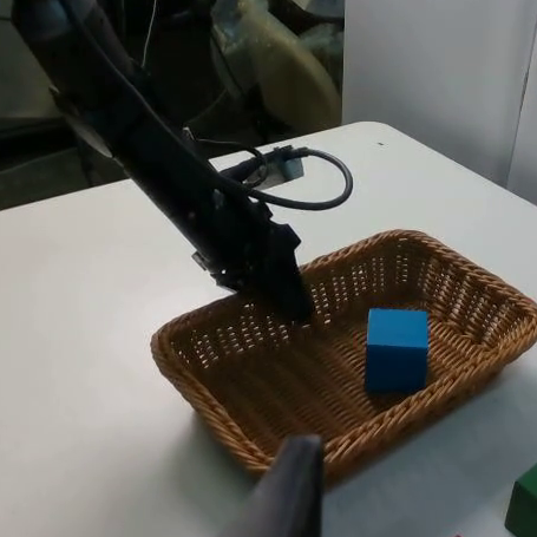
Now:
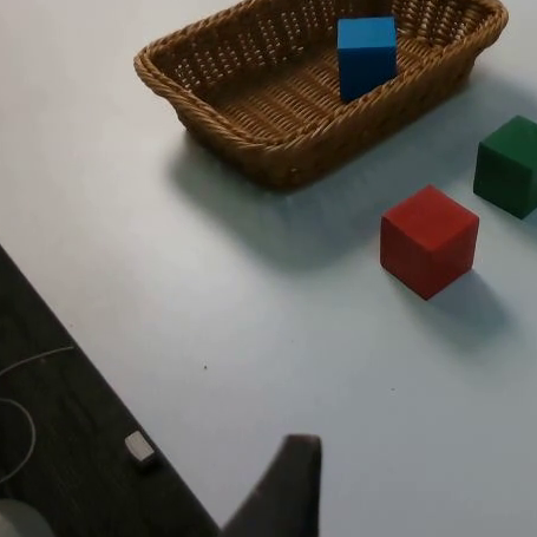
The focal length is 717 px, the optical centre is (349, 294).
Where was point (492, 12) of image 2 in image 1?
[529, 316]
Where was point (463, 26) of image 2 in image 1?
[496, 320]
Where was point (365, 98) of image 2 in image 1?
[392, 412]
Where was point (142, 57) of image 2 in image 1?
[160, 337]
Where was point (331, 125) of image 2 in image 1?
[353, 446]
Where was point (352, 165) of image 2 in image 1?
[370, 472]
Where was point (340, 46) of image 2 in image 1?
[369, 337]
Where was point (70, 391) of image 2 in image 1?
out of view
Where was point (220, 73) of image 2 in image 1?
[240, 348]
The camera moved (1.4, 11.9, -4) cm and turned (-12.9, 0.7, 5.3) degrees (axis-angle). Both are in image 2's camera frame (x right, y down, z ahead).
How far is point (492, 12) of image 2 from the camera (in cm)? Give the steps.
Same point in image 1: (529, 316)
Lens distortion: small
With the camera's turn undone = (529, 316) rotated by (12.9, -0.7, -5.3) degrees = (517, 136)
Disparity in y = 136 − 12 = 124 px
Pixels from centre = 136 − 294 = -158 px
Depth = (focal length × move down − pixels from centre × move ahead) / disparity = (717 × 11.9 − (-158) × (-4)) / 124 = (8532.3 − 632) / 124 = 7900.3 / 124 = 63.7 cm
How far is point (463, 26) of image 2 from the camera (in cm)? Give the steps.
Same point in image 1: (496, 320)
Lens distortion: small
With the camera's turn undone = (496, 320) rotated by (12.9, -0.7, -5.3) degrees = (484, 144)
Disparity in y = 144 − 26 = 118 px
Pixels from centre = 144 − 294 = -150 px
Depth = (focal length × move down − pixels from centre × move ahead) / disparity = (717 × 11.9 − (-150) × (-4)) / 118 = (8532.3 − 600) / 118 = 7932.3 / 118 = 67.2 cm
